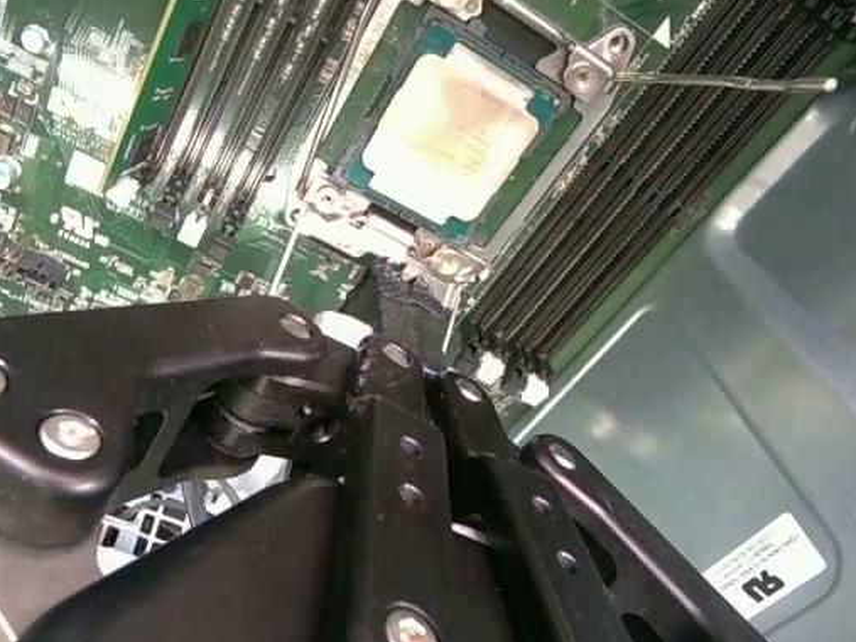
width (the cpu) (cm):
4.4
